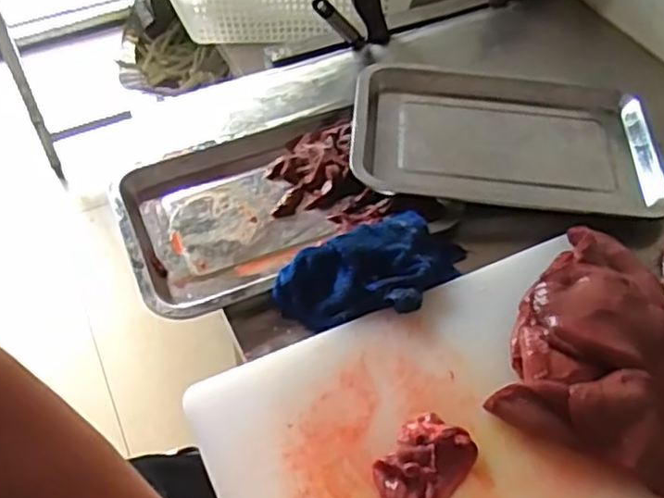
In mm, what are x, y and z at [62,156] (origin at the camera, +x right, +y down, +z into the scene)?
(-696, -235, 1766)

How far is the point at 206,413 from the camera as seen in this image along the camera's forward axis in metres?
0.508

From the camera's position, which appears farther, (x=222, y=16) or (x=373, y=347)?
(x=222, y=16)

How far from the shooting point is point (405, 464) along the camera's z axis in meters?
0.472

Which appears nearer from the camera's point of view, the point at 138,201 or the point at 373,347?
the point at 373,347

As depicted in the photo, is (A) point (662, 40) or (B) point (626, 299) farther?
(A) point (662, 40)

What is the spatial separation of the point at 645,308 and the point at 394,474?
0.786 ft

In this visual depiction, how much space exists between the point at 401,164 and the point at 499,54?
0.291 metres

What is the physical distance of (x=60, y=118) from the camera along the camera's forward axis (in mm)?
2406

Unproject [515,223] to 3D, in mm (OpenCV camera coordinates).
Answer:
(170, -22, 642)

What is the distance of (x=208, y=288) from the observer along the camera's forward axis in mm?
607

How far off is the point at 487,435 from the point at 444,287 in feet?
0.461

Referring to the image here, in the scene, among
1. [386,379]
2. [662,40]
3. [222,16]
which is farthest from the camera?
[222,16]

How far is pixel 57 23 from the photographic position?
2.134 m

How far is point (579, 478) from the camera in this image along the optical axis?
1.533ft

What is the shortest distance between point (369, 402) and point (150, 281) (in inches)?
8.76

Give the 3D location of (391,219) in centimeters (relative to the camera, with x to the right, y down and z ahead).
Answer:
(5.3, -2.5, 61.6)

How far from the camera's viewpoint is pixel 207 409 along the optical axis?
1.671ft

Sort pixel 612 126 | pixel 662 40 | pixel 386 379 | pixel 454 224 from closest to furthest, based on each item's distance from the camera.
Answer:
1. pixel 386 379
2. pixel 454 224
3. pixel 612 126
4. pixel 662 40

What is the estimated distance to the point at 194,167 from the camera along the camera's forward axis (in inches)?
27.93

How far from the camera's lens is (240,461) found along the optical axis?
0.489 metres

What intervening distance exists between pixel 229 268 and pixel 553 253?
29.1 centimetres

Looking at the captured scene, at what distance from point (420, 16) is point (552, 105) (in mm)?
258
